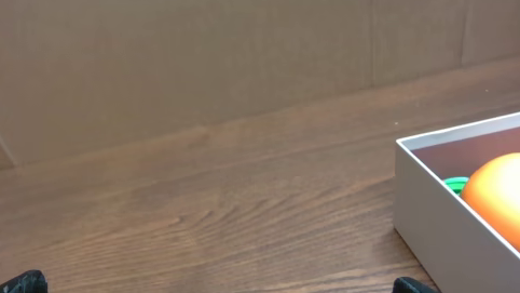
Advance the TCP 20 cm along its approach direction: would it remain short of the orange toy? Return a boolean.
False

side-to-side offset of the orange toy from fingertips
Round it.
Centering the tool tip on the orange toy calls for a sideways translation of 18 cm right.

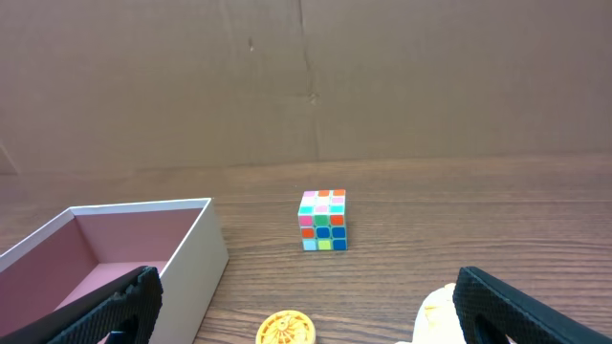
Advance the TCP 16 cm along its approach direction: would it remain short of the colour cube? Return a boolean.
True

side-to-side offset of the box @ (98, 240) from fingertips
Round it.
Centering the tool tip on the box @ (98, 240) calls for a sideways translation of 27 cm left.

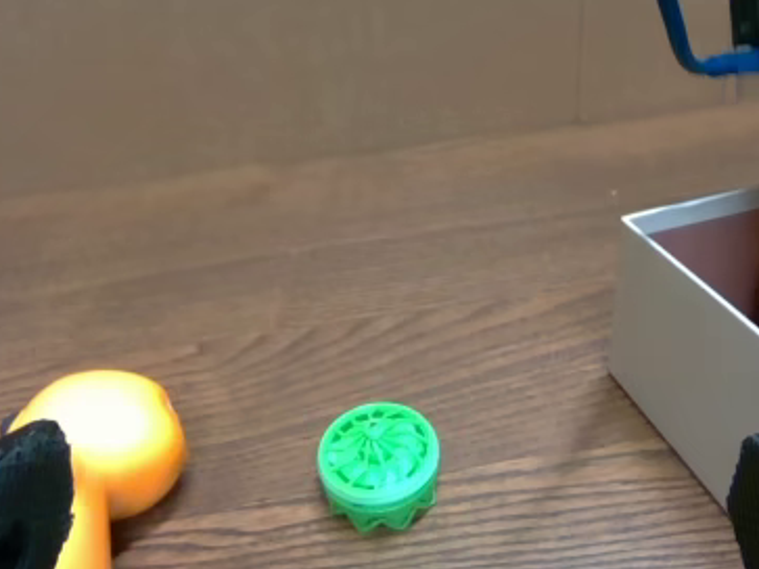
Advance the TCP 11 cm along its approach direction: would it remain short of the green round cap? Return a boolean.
True

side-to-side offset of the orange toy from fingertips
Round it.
Centering the tool tip on the orange toy calls for a sideways translation of 12 cm left.

